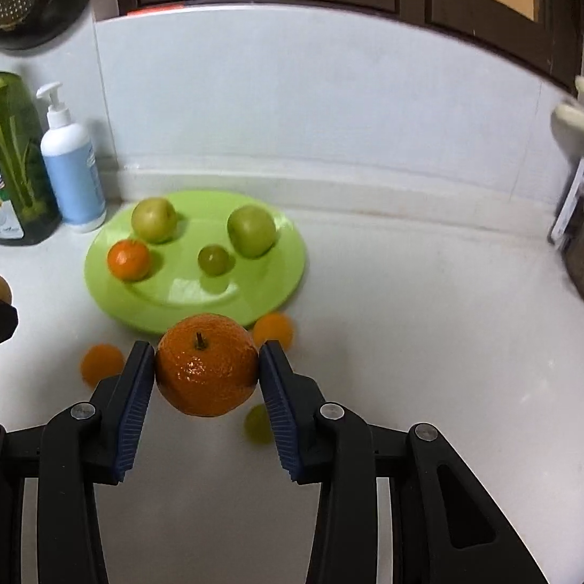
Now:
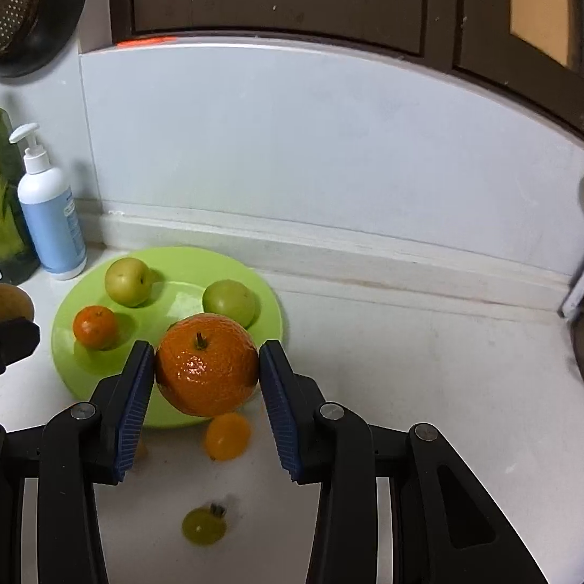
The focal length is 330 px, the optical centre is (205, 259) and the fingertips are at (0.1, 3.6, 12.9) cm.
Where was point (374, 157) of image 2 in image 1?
[366, 100]
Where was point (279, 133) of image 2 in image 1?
[280, 82]
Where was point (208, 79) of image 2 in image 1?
[215, 38]
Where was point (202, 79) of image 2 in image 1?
[210, 38]
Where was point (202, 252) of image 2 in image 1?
[217, 193]
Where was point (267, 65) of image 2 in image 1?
[266, 26]
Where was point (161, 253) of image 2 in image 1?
[179, 197]
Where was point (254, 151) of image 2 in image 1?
[259, 98]
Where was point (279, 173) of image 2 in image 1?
[283, 117]
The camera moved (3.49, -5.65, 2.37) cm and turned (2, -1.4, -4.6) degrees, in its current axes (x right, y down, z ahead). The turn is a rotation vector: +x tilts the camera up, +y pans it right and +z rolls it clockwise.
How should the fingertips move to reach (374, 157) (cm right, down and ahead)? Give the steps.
Same point in image 1: (366, 100)
Lens distortion: too large to triangulate
Depth ≈ 28.7 cm
Right of the camera ≈ 16.8 cm
Down from the camera ≈ -10.2 cm
Offset = (right, down, depth) - fingertips = (16.8, -10.2, 28.7) - (0.1, 3.6, 12.9) = (16.7, -13.8, 15.8) cm
Between the fingers? no
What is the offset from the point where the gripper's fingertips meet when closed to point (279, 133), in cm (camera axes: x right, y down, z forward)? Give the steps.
Same point in image 1: (280, 82)
Lens distortion: too large to triangulate
Depth ≈ 30.1 cm
Right of the camera ≈ 7.2 cm
Down from the camera ≈ -12.4 cm
Offset = (right, down, depth) - fingertips = (7.2, -12.4, 30.1) - (0.1, 3.6, 12.9) = (7.1, -16.0, 17.2) cm
Between the fingers? no
